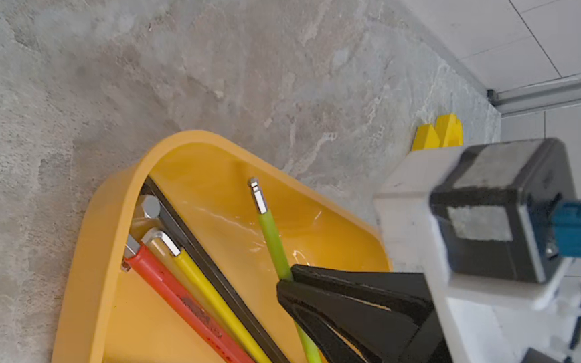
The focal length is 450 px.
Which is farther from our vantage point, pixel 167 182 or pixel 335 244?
pixel 335 244

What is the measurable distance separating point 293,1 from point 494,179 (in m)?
0.286

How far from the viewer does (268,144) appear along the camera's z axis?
0.363 metres

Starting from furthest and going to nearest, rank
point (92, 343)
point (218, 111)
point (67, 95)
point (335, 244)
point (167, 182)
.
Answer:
point (335, 244)
point (218, 111)
point (167, 182)
point (67, 95)
point (92, 343)

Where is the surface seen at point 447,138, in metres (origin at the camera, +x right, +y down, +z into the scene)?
(0.175, -0.044, 0.608)

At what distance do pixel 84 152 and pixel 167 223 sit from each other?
0.064m

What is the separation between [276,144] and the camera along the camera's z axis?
0.371m

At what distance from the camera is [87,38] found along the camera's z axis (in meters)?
0.241

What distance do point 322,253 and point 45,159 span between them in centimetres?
22.4

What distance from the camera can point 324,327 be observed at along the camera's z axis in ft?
0.845

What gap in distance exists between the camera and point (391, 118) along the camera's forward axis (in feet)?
1.747

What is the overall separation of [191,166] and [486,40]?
21.60 inches

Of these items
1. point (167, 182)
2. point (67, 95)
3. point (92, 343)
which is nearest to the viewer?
point (92, 343)

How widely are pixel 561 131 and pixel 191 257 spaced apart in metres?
0.708

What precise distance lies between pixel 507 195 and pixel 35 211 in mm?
199

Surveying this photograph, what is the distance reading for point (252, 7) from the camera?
14.23 inches

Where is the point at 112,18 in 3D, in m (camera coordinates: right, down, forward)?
(-0.106, -0.091, 0.257)

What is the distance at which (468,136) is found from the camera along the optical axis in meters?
0.700

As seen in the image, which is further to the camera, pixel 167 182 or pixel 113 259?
pixel 167 182

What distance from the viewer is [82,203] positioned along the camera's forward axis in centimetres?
22.8

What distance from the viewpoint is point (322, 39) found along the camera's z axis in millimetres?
438

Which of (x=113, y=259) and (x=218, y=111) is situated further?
(x=218, y=111)

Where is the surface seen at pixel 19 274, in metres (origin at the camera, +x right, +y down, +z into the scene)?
(-0.135, 0.043, 0.196)
